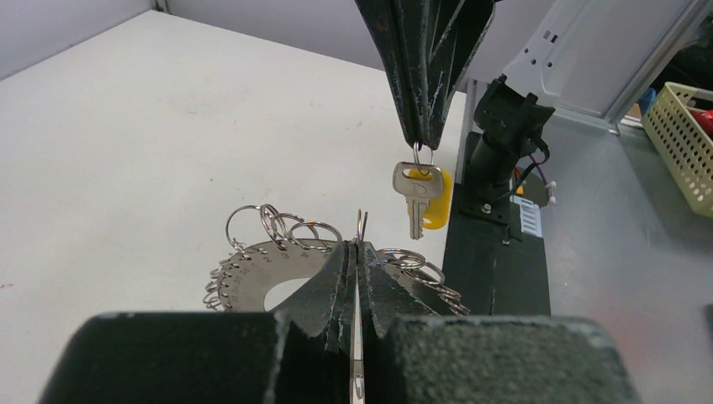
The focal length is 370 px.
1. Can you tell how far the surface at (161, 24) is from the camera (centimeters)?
Roughly 72.3 centimeters
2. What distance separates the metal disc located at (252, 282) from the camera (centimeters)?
Roughly 16.8 centimeters
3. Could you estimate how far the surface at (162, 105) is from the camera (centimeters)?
Roughly 54.8 centimeters
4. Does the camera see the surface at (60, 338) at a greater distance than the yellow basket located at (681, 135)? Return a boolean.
False
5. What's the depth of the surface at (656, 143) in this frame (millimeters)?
Roughly 684 millimeters
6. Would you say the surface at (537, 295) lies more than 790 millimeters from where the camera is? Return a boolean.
False
